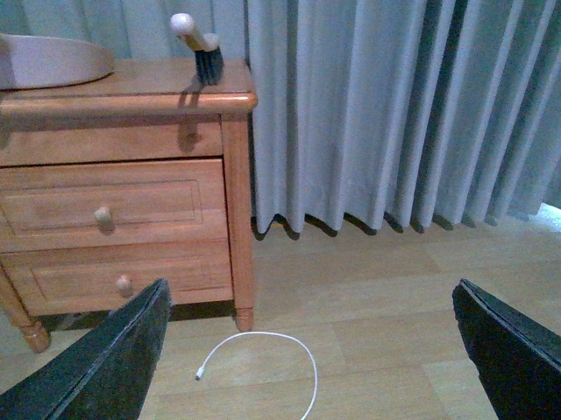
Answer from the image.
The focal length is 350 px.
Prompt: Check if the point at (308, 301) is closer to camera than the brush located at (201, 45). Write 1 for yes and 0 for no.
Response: 0

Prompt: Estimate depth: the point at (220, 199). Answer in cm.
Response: 56 centimetres

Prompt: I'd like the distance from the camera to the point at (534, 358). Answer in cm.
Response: 7 centimetres

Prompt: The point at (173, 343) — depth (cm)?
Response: 74 centimetres

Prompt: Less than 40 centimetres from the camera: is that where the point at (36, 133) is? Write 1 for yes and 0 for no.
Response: 0

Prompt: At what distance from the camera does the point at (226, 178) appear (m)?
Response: 0.54 metres

